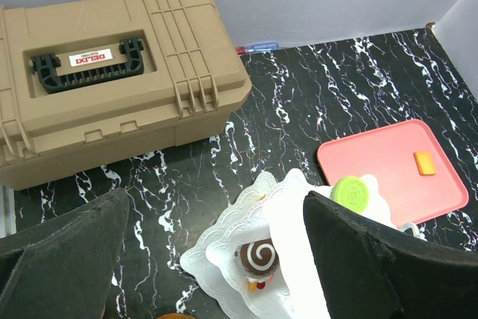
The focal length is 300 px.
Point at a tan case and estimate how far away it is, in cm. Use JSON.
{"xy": [23, 136], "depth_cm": 36.2}
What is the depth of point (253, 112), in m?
0.664
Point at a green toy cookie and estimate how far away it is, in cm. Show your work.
Location: (350, 192)
Opposite edges: (335, 184), (368, 201)
Apparent size = sqrt((368 - 335)^2 + (201 - 184)^2) = 37 px
Actual size ≈ 4.3 cm
Depth = focal length * actual size / apparent size = 300 * 4.3 / 37 = 34.9 cm
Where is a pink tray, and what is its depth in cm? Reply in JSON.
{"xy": [374, 152], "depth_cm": 66.2}
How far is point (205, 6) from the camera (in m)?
0.473
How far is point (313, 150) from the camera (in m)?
0.648
